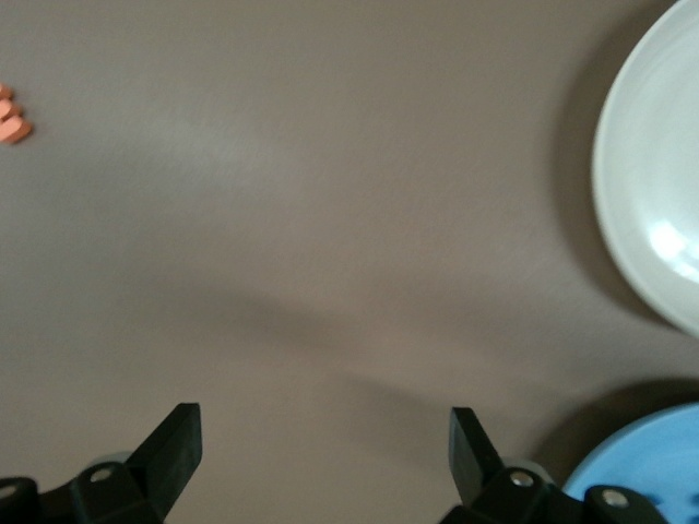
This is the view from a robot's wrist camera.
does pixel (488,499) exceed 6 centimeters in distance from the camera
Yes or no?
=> yes
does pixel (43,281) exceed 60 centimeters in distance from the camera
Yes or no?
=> no
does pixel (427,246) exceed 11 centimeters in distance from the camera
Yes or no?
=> yes
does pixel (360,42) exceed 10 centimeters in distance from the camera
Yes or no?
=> yes
